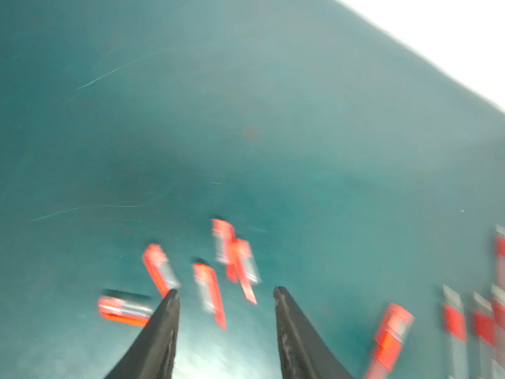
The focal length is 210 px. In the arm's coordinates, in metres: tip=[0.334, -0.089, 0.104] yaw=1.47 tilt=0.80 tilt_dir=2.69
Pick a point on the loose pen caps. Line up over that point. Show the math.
Loose pen caps: at (209, 291)
Going straight down, the gripper lands at: (189, 274)
Offset right in the picture ≈ 0.018 m
Offset up in the picture ≈ -0.013 m
Picture right, in the arm's axes = (cos(yaw), sin(yaw)) = (cos(1.47), sin(1.47)) = (0.101, 0.995)
Picture up, in the arm's axes = (-sin(yaw), cos(yaw)) = (-0.995, 0.101)
Move = offset right · picture right + offset up · picture up = 0.018 · (0.101, 0.995) + (-0.013) · (-0.995, 0.101) = (0.015, 0.017) m
Target = tip + move = (0.334, -0.089) + (0.015, 0.017) = (0.349, -0.072) m
Length of the move = √(0.015² + 0.017²) = 0.023 m
Lined up before the move (within 0.02 m)? 0.023 ≥ 0.02, so no
